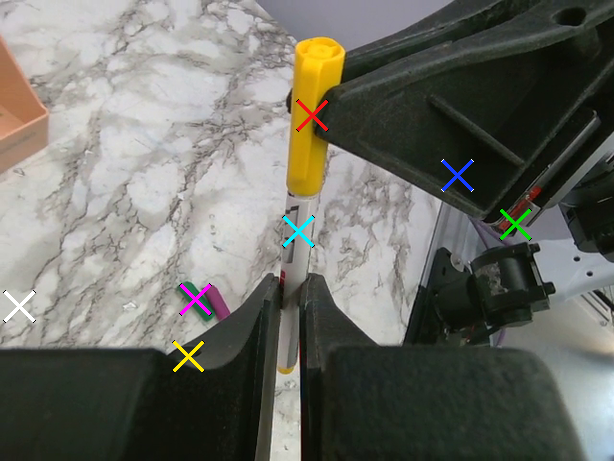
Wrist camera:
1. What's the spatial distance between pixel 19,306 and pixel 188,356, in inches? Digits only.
11.0
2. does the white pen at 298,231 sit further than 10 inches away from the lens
no
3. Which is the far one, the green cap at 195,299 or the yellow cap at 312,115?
green cap
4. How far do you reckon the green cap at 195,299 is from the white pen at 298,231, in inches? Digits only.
9.6
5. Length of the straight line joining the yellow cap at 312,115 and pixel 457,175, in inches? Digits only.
2.5
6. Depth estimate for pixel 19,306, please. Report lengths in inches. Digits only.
10.7
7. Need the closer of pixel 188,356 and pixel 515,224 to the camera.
pixel 188,356
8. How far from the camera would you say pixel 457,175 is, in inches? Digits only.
5.3
